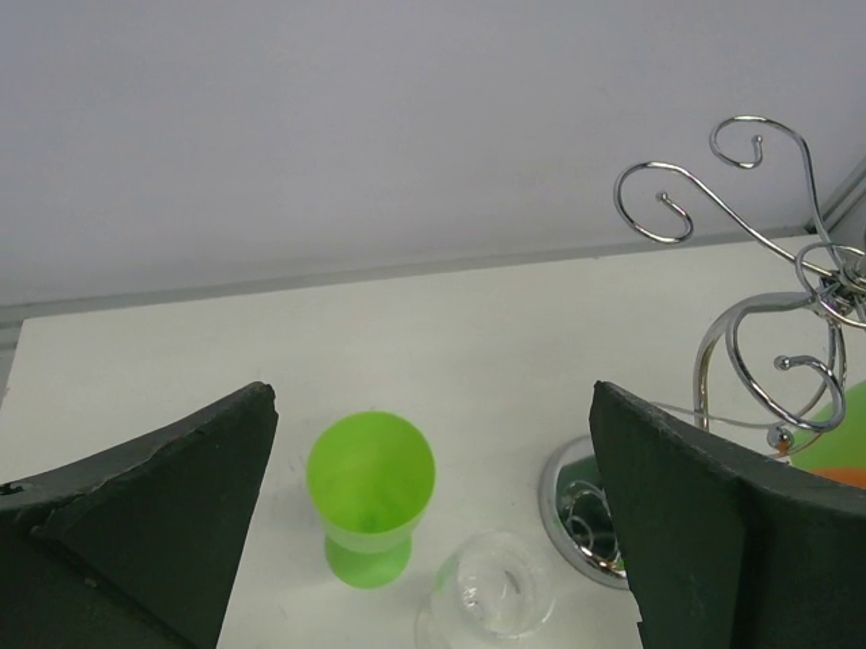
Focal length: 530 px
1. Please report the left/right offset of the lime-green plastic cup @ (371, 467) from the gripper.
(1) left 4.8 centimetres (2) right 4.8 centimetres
1
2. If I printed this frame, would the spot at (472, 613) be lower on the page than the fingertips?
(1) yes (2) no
1
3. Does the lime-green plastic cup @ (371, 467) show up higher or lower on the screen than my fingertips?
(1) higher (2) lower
2
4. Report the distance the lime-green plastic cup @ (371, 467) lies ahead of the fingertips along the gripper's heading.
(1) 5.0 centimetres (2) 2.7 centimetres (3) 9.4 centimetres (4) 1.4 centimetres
3
